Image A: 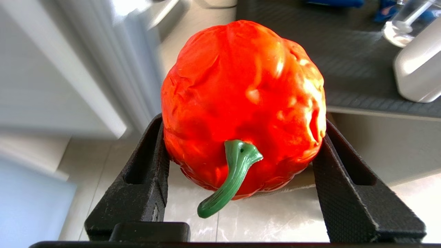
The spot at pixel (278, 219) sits 107 cm from the camera.
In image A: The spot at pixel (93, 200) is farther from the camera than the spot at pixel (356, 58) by 65 cm.
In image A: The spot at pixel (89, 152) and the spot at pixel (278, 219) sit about 104 cm from each other.
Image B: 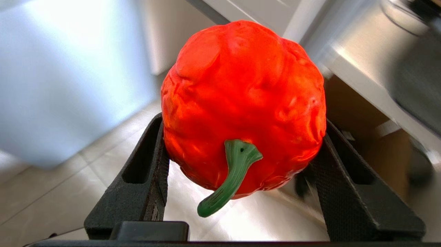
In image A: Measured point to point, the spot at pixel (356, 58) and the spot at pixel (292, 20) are 15 cm apart.
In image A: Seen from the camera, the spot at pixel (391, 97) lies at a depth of 40 cm.
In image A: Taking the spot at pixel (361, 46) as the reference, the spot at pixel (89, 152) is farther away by 77 cm.
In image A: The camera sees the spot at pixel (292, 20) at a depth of 48 cm.
